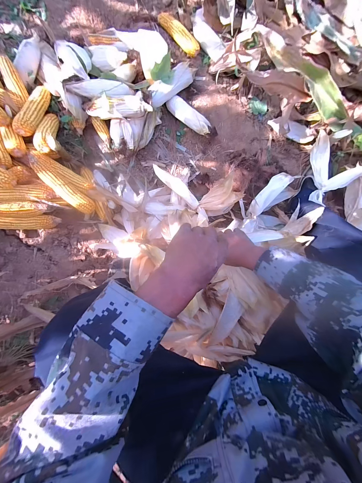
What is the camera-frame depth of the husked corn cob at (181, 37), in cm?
74.1
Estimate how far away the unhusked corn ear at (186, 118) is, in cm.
73.4
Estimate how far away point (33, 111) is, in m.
0.658
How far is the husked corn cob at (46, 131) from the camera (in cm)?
69.4
